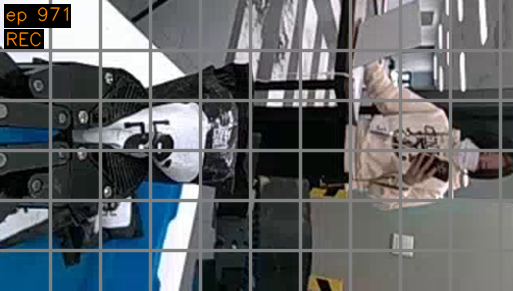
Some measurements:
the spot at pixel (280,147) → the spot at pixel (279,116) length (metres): 0.17
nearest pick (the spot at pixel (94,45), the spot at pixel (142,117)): spot at pixel (142,117)
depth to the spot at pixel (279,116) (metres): 1.96
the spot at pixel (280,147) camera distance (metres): 1.93
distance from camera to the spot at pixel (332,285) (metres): 2.40
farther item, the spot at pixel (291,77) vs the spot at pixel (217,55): spot at pixel (291,77)
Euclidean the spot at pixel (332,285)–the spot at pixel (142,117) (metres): 2.51
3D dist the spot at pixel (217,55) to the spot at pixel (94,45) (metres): 1.93
